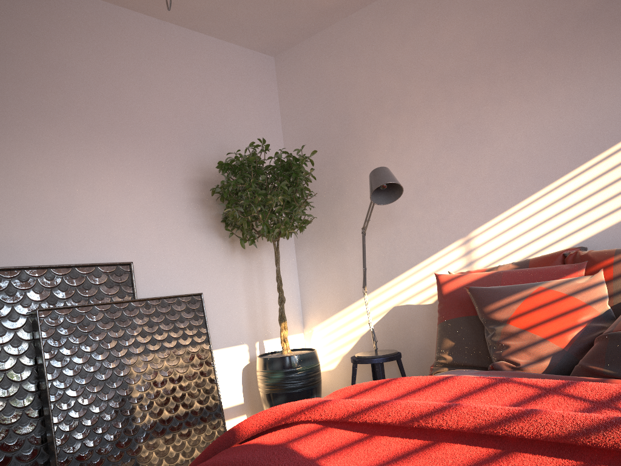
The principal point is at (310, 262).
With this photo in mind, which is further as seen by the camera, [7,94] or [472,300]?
[7,94]

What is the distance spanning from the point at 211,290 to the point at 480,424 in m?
2.76

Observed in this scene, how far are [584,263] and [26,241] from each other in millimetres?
2866

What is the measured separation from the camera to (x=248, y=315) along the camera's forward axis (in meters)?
3.96

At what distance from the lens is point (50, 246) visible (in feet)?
9.79

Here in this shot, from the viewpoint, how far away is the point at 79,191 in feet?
10.3

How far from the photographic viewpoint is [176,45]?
377 cm

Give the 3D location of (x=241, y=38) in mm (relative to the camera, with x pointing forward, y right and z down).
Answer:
(4085, -528, -1703)

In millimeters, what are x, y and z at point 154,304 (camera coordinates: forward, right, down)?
(3228, -939, 251)

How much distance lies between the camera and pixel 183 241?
143 inches

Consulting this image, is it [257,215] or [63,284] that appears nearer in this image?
[63,284]

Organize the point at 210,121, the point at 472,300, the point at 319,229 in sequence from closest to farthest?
1. the point at 472,300
2. the point at 210,121
3. the point at 319,229

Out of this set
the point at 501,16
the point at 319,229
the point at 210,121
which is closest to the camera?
the point at 501,16

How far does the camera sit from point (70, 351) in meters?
2.81

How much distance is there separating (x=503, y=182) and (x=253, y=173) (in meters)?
1.58

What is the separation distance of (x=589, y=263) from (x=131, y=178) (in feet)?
8.74

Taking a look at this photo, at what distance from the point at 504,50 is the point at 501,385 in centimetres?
235

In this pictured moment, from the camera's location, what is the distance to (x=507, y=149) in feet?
10.4

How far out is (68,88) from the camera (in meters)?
3.17

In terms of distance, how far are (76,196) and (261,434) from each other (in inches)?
79.0

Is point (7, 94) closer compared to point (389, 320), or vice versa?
point (7, 94)

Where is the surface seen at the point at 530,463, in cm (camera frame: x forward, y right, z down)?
(114, 47, 43)

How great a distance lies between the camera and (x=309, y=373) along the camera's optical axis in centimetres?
353
